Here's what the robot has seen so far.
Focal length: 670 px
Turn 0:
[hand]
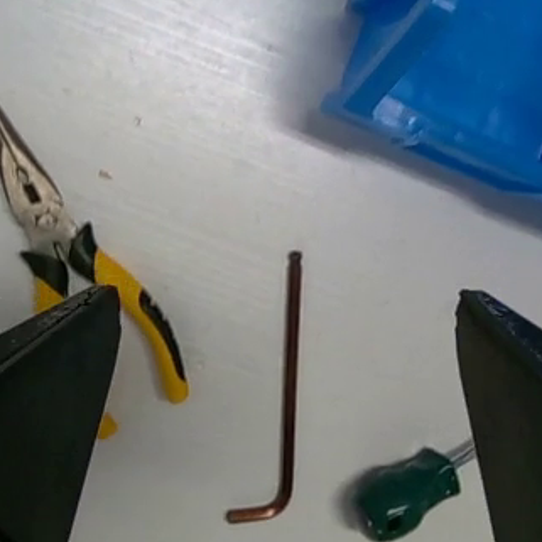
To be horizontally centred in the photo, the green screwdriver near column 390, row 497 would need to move left.
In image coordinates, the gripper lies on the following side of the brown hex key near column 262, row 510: right.
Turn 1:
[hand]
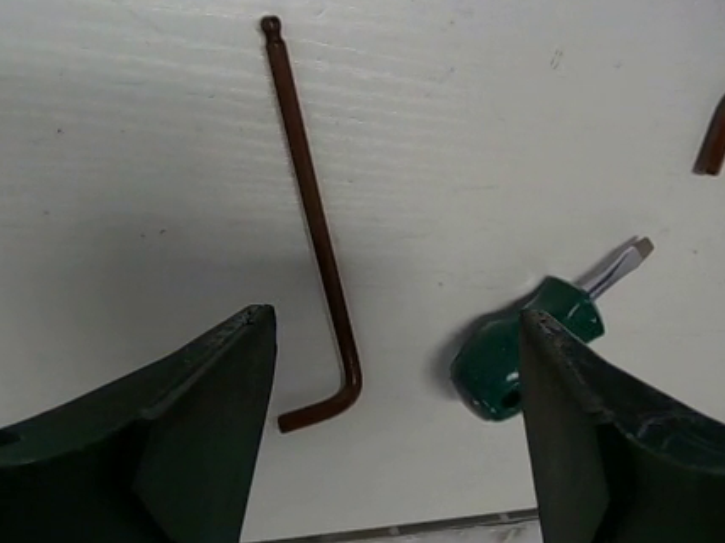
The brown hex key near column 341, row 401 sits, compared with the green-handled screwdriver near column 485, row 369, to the left in the photo.
